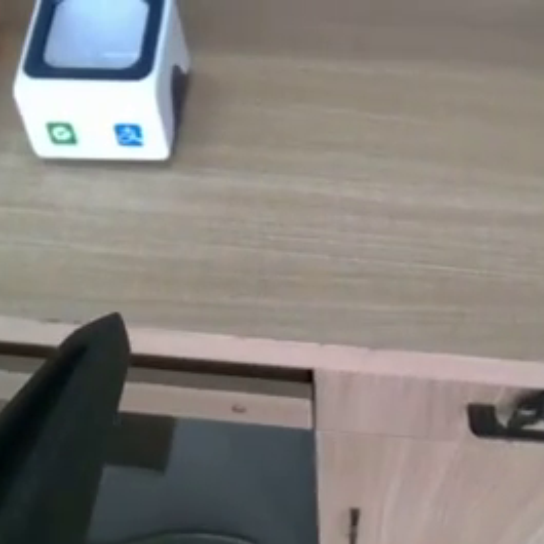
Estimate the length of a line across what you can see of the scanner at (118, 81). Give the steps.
Real span ≈ 11.2 cm
Opposite edges: (15, 81), (185, 81)
Span in pixels = 185 - 15 = 170 px
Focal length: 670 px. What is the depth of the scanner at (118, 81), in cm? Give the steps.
Distance from the camera = focal length * real span / span in pixels = 670 * 11.2 / 170 = 44.1 cm
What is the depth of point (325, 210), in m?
0.45
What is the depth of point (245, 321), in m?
0.40
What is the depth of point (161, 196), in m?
0.45
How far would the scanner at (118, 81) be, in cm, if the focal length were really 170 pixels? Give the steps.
Distance from the camera = focal length * real span / span in pixels = 170 * 11.2 / 170 = 11.2 cm
